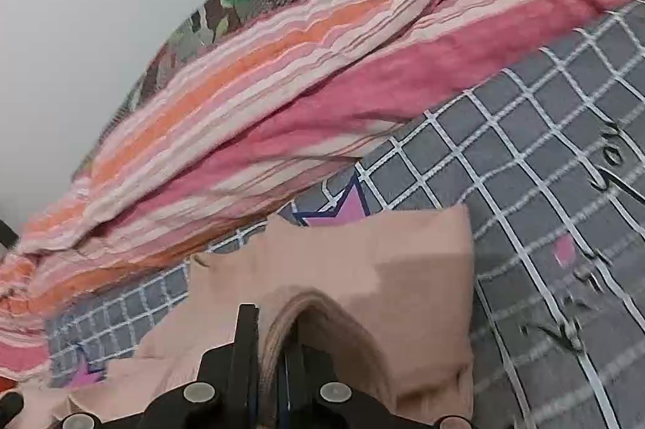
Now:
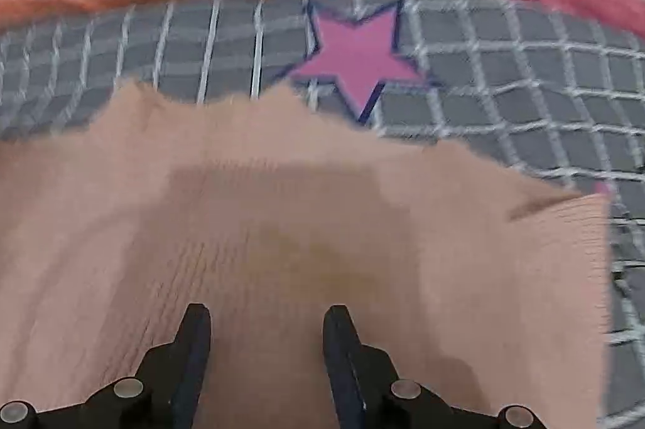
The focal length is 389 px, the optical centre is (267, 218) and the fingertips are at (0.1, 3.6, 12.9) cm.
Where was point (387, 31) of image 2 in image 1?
[356, 205]
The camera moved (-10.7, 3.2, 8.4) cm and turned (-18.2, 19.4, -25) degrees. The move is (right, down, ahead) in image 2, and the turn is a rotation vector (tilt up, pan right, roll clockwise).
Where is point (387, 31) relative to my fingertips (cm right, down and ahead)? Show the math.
Same point in image 1: (356, 205)
Lens distortion: too large to triangulate
Depth ≈ 26.9 cm
Right of the camera ≈ 9.4 cm
Down from the camera ≈ -14.6 cm
Offset = (right, down, depth) - fingertips = (9.4, -14.6, 26.9) - (0.1, 3.6, 12.9) = (9.3, -18.2, 14.0) cm
Is that point where the fingertips would close? no
